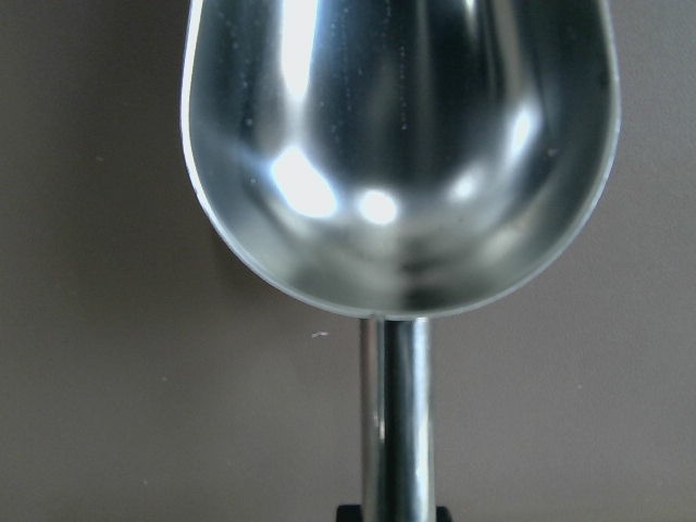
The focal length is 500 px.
depth of the spot at pixel (30,400)	0.176 m
the spot at pixel (29,97) depth value	0.148 m
real distance the spot at pixel (402,445) to the spot at pixel (195,335)	0.093 m
